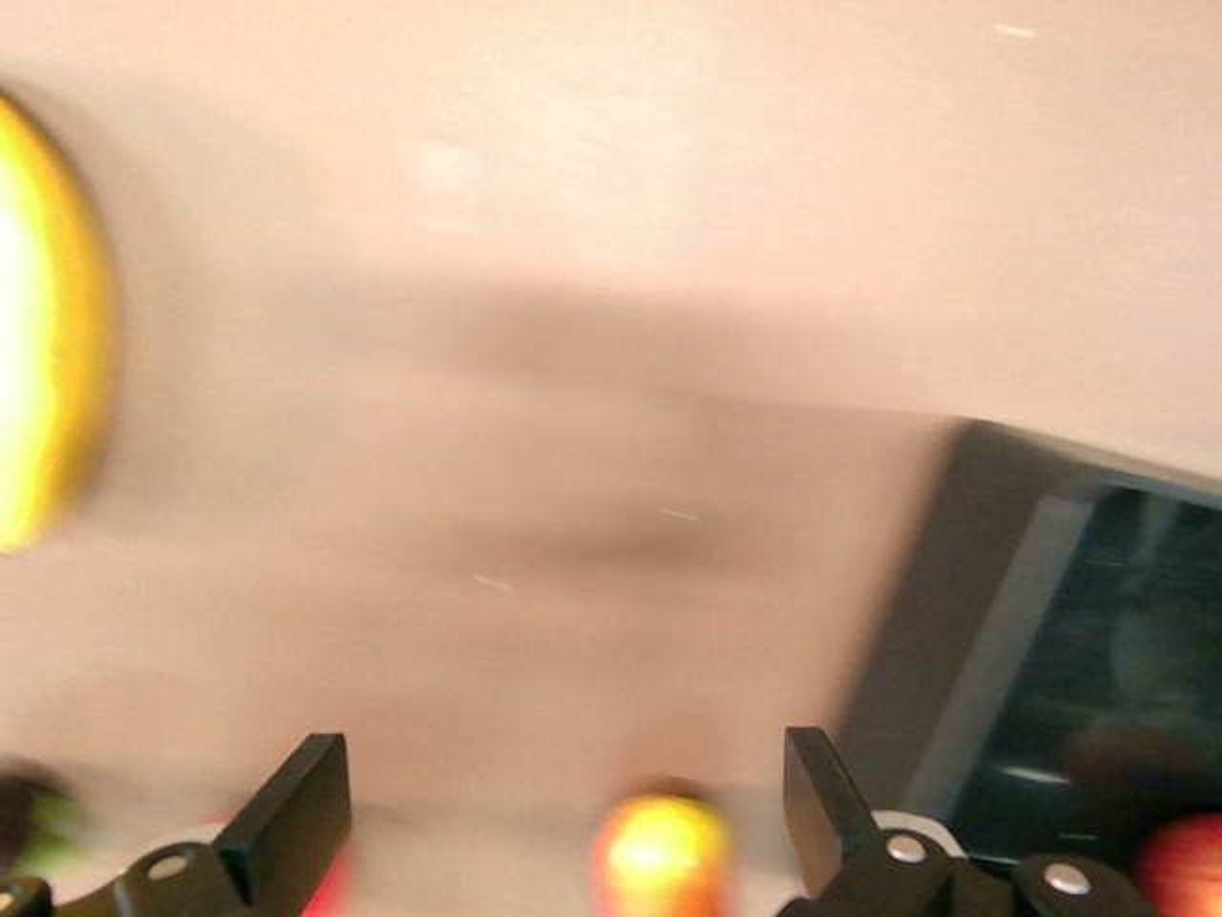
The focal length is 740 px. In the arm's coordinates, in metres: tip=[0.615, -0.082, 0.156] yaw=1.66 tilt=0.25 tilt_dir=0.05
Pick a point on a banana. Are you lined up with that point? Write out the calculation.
Banana: at (41, 335)
Spot straight below the gripper: (595, 484)
Gap right in the image: about -0.203 m
Gap up in the image: about 0.074 m
Image right, in the arm's axes = (cos(yaw), sin(yaw)) = (cos(1.66), sin(1.66)) = (-0.089, 0.996)
Image up, in the arm's axes = (-sin(yaw), cos(yaw)) = (-0.996, -0.089)
Move = gap right * image right + gap up * image up = -0.203 * (-0.089, 0.996) + 0.074 * (-0.996, -0.089) = (-0.056, -0.209) m
New position = tip + move = (0.615, -0.082) + (-0.056, -0.209) = (0.559, -0.291) m
Length of the move = sqrt((-0.056)^2 + (-0.209)^2) = 0.216 m
Lined up (within 0.02 m)? 0.216 >= 0.02, so no
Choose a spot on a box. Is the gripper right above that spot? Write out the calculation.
Box: at (1089, 648)
Spot straight below the gripper: (595, 484)
Gap right in the image: about 0.231 m
Gap up in the image: about -0.088 m
Image right, in the arm's axes = (cos(yaw), sin(yaw)) = (cos(1.66), sin(1.66)) = (-0.089, 0.996)
Image up, in the arm's axes = (-sin(yaw), cos(yaw)) = (-0.996, -0.089)
Move = gap right * image right + gap up * image up = 0.231 * (-0.089, 0.996) + (-0.088) * (-0.996, -0.089) = (0.067, 0.238) m
New position = tip + move = (0.615, -0.082) + (0.067, 0.238) = (0.682, 0.156) m
Length of the move = sqrt(0.067^2 + 0.238^2) = 0.247 m
Lined up (within 0.02 m)? 0.247 >= 0.02, so no
